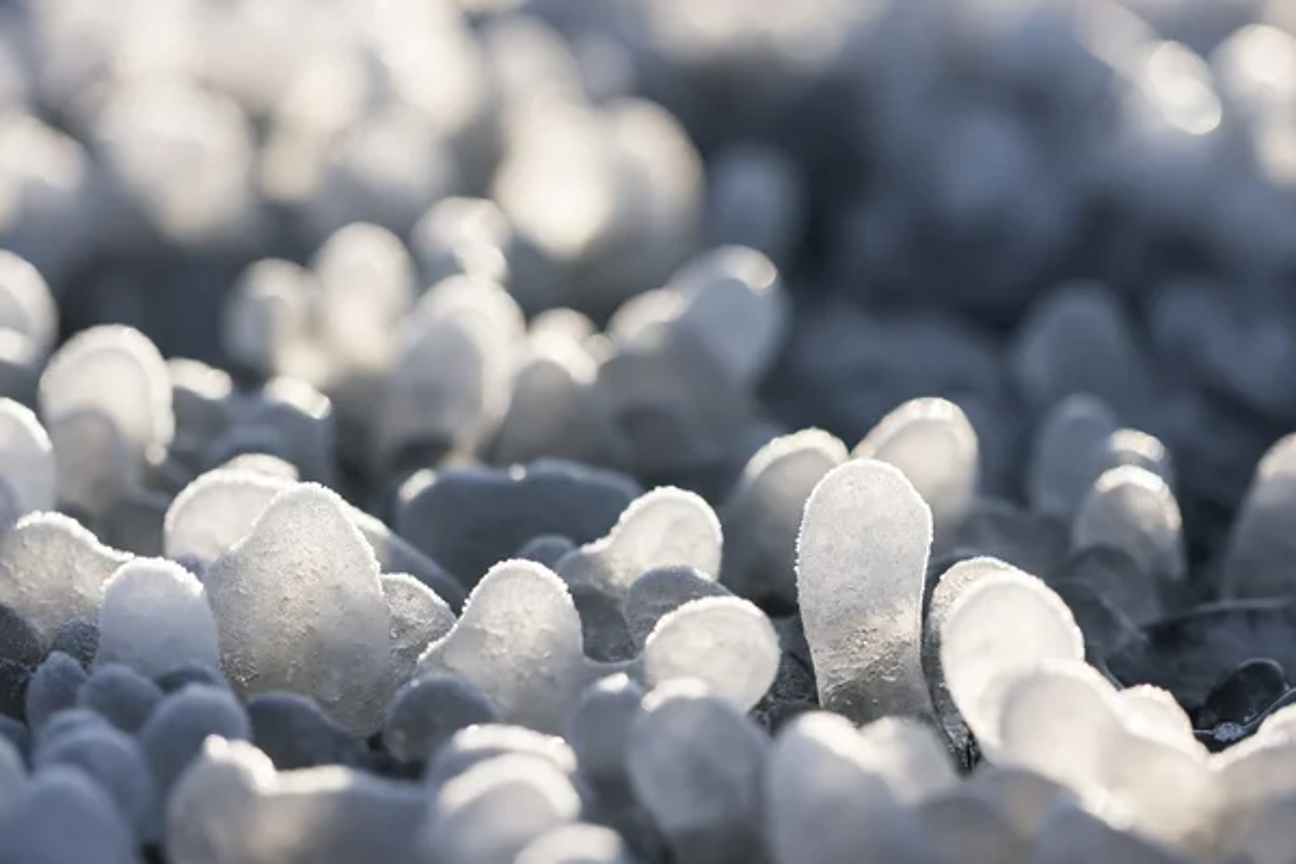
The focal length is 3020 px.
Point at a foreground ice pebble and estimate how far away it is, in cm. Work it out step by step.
Location: (865, 590)
Opposite edges: (860, 461), (869, 720)
Size in the image = √((869 - 860)² + (720 - 461)²) = 259 px
Actual size ≈ 5.0 cm
Depth = focal length · actual size / size in the image = 3020 · 5.0 / 259 = 58.3 cm
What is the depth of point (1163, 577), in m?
0.71
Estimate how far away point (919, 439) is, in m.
0.69
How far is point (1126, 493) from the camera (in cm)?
68.4
